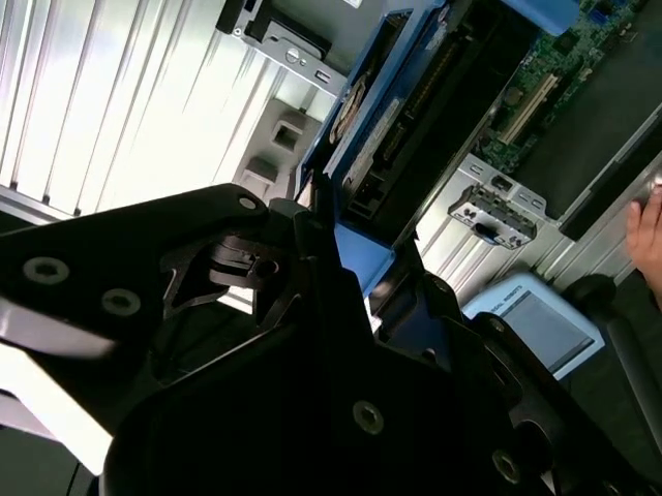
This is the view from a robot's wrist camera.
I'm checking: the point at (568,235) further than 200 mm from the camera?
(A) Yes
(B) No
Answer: A
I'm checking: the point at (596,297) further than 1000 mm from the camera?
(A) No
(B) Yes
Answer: A
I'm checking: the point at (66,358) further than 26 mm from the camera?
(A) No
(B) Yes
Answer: B
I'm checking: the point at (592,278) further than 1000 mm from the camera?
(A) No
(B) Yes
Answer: A
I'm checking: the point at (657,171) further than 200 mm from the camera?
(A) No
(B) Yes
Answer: B
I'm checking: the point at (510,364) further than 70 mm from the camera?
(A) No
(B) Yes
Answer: B
